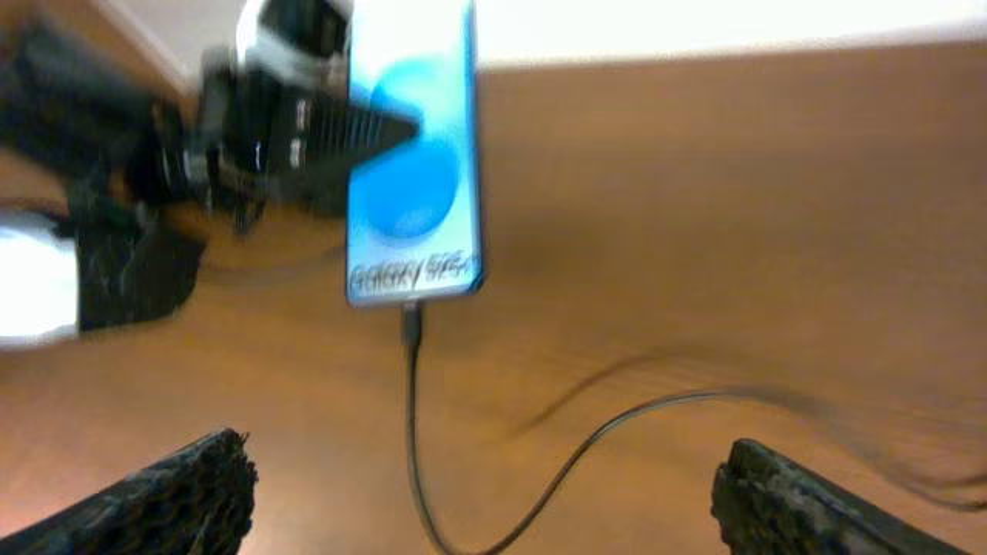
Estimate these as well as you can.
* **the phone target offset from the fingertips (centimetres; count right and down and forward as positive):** [-3.8, -0.2, +16.6]
